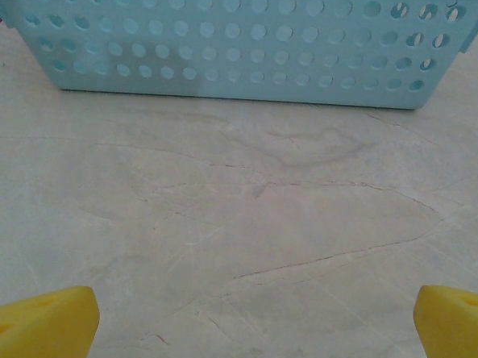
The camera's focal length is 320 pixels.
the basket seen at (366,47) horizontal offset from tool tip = right 66 mm
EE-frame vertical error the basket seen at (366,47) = up 63 mm
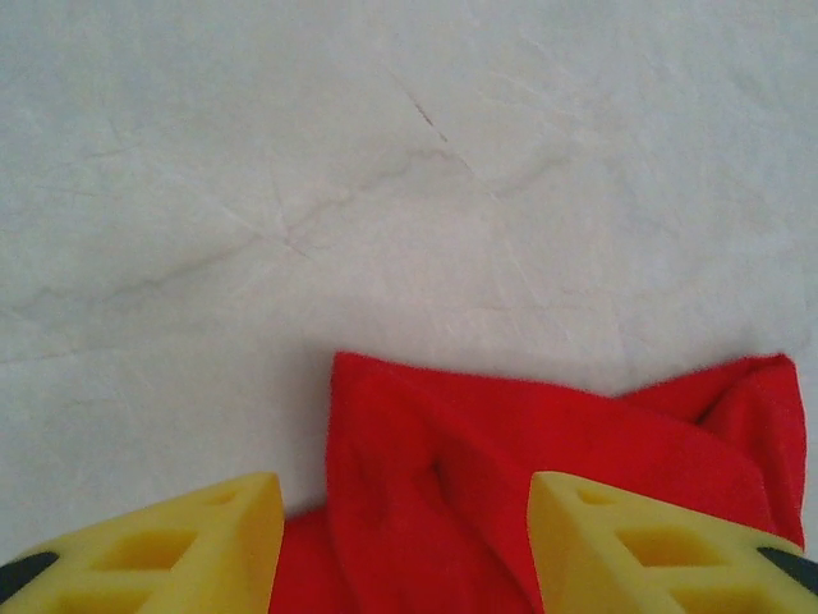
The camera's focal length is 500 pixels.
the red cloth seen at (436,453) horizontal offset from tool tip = right 12 mm
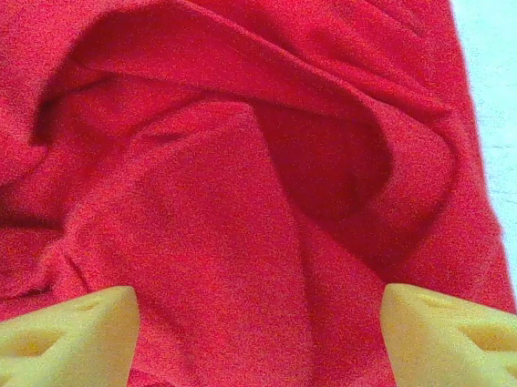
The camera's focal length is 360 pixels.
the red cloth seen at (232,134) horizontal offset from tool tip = left 10 mm
